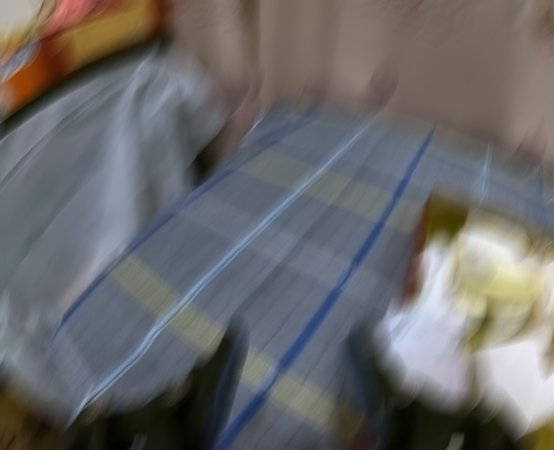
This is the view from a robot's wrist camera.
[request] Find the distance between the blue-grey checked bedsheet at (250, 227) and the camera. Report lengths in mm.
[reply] 291 millimeters.
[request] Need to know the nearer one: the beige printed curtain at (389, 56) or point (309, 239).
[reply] Point (309, 239).
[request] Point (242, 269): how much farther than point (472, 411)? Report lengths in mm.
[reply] 195 millimeters.
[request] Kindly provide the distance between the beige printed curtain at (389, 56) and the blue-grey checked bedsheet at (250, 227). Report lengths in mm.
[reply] 377 millimeters.
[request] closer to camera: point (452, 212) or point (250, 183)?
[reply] Point (452, 212).
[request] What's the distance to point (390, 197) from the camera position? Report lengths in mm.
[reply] 313 millimeters.
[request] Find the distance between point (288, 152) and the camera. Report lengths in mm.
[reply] 396 millimeters.
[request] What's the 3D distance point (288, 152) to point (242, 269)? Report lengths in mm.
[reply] 209 millimeters.
